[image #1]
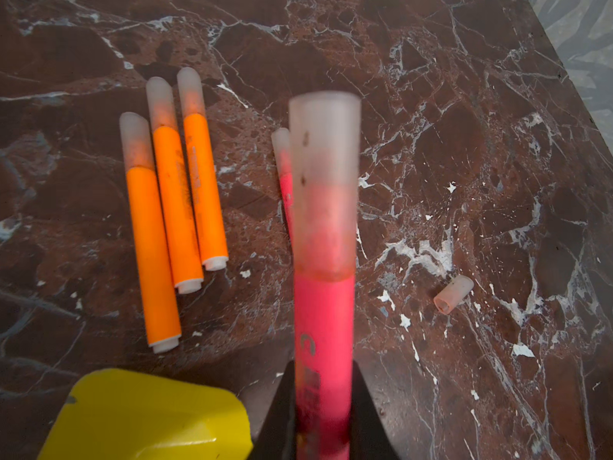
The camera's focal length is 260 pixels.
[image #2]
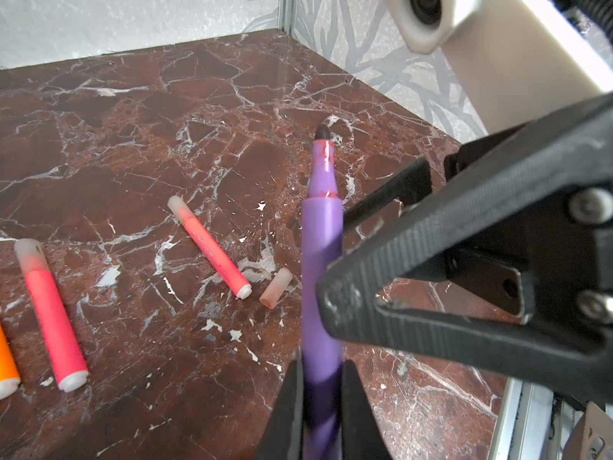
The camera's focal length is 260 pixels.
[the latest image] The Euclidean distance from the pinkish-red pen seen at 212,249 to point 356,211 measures 17.4 centimetres.
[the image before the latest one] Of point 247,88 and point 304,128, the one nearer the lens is point 304,128.
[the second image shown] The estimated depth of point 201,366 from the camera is 21.5 centimetres.
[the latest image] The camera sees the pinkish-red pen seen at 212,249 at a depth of 25.9 centimetres.
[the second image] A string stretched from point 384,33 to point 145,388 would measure 69.5 centimetres.
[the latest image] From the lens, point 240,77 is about 48.3 centimetres away.
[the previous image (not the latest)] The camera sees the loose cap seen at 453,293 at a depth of 20.6 centimetres.
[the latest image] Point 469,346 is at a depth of 6.4 centimetres.
